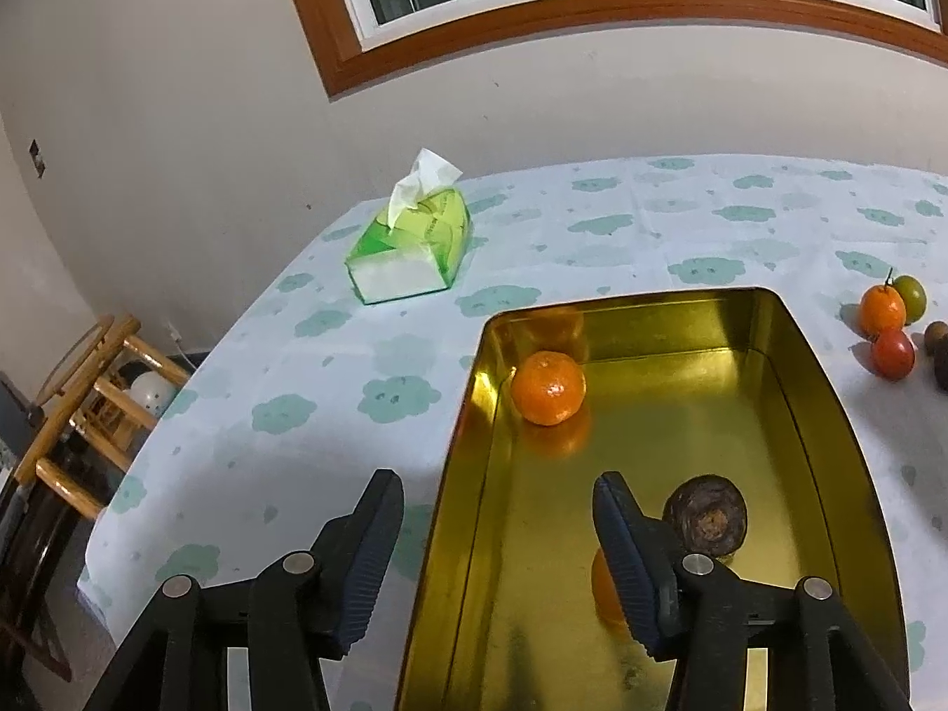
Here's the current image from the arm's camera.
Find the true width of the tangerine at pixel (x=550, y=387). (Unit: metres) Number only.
0.042
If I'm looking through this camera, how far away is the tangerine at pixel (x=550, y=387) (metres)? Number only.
0.230
